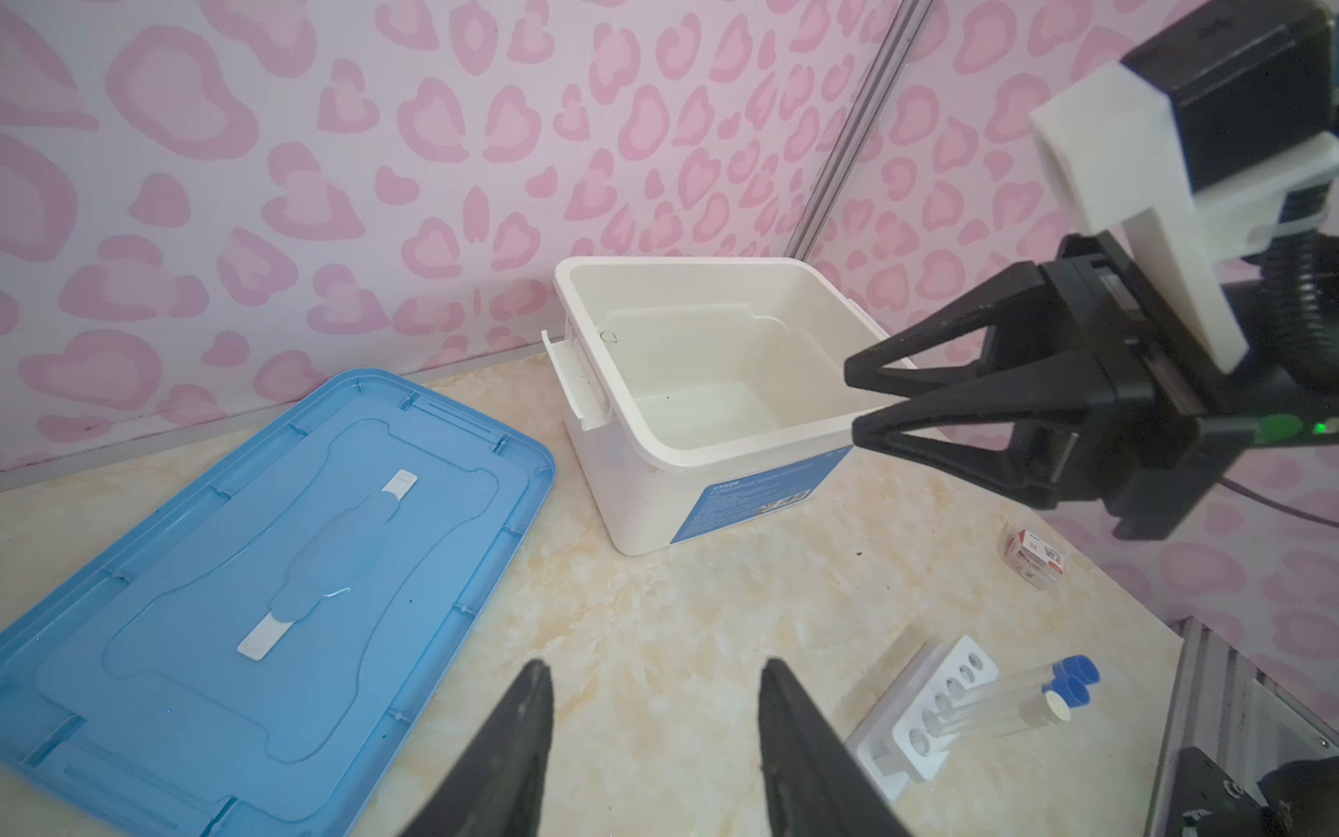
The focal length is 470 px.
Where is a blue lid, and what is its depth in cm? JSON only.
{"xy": [188, 734], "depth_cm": 28.5}
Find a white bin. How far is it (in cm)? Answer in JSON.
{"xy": [713, 405], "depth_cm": 61.4}
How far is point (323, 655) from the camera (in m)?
0.328
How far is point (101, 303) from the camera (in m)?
0.346
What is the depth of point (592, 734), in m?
0.346
